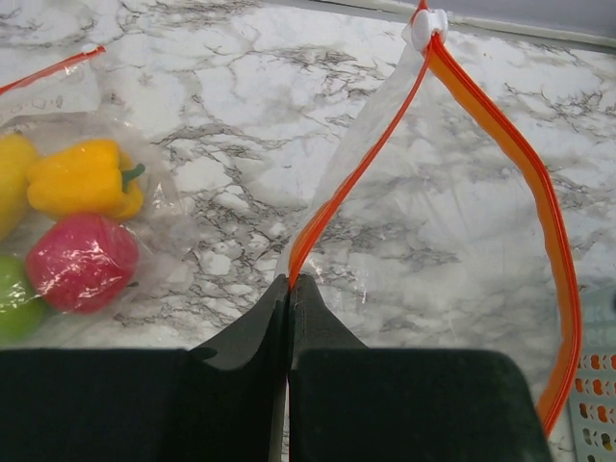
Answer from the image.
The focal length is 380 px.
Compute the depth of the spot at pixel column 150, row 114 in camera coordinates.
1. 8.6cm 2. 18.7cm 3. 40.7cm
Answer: 3
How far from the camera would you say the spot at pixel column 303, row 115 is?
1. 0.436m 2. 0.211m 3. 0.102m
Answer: 1
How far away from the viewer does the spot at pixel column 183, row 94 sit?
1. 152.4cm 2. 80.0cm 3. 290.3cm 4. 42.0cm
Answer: 4
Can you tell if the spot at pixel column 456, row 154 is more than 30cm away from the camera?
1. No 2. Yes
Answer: 2
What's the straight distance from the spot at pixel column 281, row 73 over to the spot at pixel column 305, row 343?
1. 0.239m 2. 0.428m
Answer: 2
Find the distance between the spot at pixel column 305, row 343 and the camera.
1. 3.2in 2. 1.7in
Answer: 1
